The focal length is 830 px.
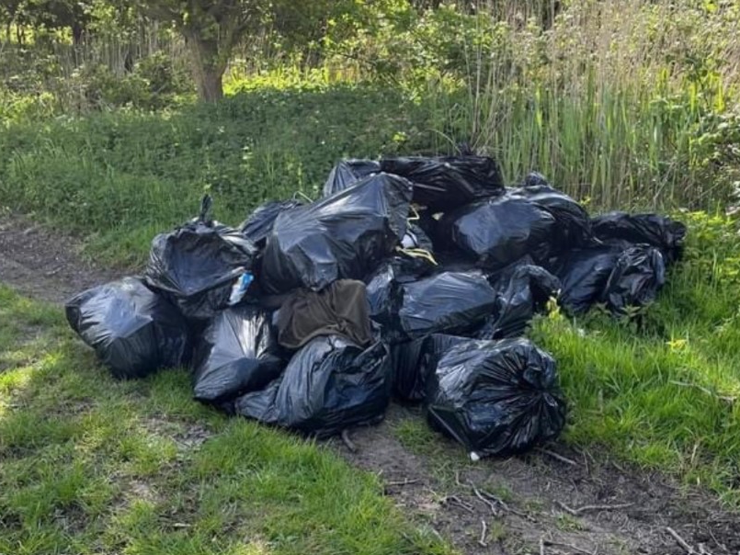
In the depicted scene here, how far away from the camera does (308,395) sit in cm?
306

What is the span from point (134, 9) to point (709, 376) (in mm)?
6585

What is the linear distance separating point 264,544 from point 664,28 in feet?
13.2

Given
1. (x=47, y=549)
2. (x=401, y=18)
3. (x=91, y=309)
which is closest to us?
(x=47, y=549)

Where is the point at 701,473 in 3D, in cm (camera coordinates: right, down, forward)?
(114, 67, 283)

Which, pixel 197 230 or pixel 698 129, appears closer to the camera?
pixel 197 230

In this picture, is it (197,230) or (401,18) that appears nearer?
(197,230)

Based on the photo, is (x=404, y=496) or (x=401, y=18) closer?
(x=404, y=496)

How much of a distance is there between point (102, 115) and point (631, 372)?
20.6 feet

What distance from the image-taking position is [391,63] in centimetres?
777

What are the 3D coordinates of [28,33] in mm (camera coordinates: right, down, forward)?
(-4633, -3307, 11328)

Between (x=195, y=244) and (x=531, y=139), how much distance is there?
2465 millimetres

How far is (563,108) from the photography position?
513 centimetres

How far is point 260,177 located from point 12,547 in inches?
144

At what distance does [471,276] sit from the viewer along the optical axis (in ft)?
11.7

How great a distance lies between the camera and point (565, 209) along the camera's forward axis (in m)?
3.90

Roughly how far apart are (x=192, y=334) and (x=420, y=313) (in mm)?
1007

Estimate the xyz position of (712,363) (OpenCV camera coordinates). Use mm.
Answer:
(1363, 342, 3287)

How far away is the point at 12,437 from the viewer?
9.91 ft

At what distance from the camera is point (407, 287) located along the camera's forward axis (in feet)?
11.5

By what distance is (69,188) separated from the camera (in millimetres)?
6198

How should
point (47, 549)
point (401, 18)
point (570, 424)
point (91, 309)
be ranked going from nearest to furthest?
1. point (47, 549)
2. point (570, 424)
3. point (91, 309)
4. point (401, 18)

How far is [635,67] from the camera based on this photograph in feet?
16.6
